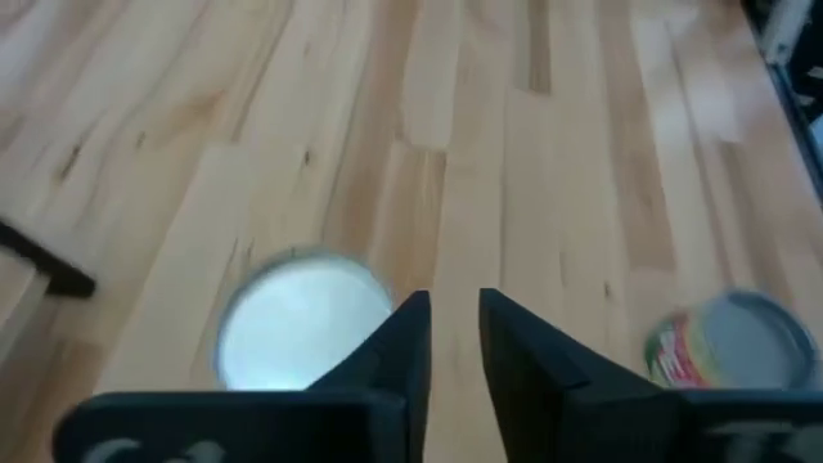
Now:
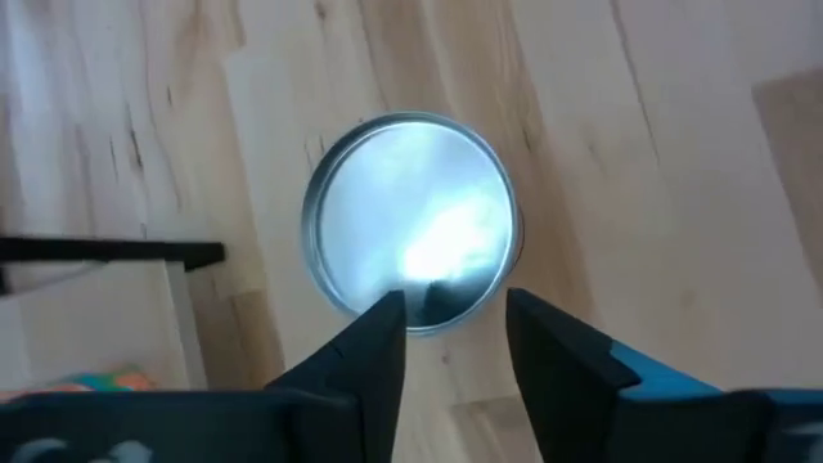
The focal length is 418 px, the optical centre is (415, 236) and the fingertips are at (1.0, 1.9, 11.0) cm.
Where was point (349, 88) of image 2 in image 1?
[299, 218]
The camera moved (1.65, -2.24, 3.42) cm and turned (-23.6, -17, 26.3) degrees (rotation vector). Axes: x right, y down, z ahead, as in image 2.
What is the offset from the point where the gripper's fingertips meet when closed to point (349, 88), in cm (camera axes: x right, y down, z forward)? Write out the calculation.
Same point in image 1: (299, 218)
Lens distortion: small
With the camera's turn undone = (299, 218) rotated by (23.6, 17, -26.3) degrees = (382, 71)
Parallax in x = 382 - 349 = 33 px
Pixels from centre = 382 - 415 = -33 px
Depth = (focal length · move right - pixels from centre · move ahead) / parallax = (418 · 1.65 - (-33) · 3.42) / 33 = (689.7 - (-112.86)) / 33 = 802.56 / 33 = 24.3 cm
Right of the camera = (x - centre x) · depth / focal length = (349 - 415) · 24.3 / 418 = -3.8 cm
Down from the camera = (y - centre y) · depth / focal length = (88 - 236) · 24.3 / 418 = -8.6 cm
Offset = (right, down, depth) - fingertips = (-3.8, -8.6, 24.3) - (1.0, 1.9, 11.0) = (-4.8, -10.5, 13.3) cm
Between the fingers? no
